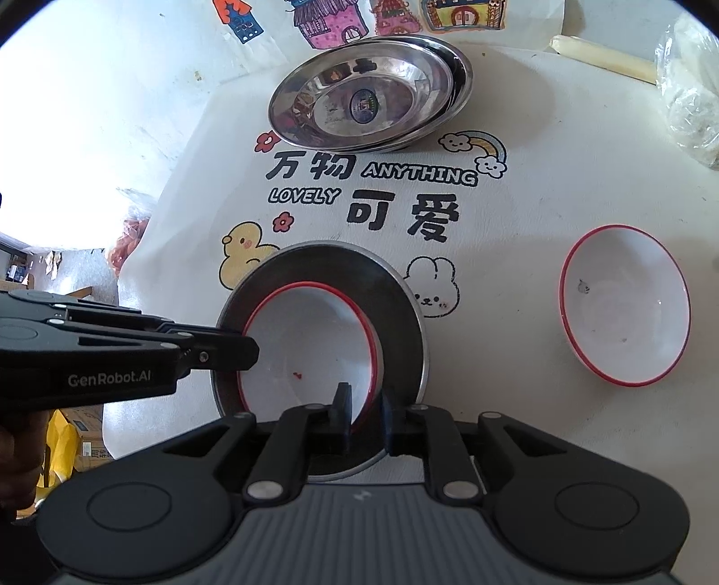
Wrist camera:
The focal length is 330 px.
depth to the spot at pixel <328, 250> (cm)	16.0
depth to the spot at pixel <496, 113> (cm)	23.4
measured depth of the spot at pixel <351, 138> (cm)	25.4
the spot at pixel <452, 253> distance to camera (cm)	23.5
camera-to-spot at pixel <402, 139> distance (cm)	22.3
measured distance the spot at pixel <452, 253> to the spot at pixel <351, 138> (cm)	12.9
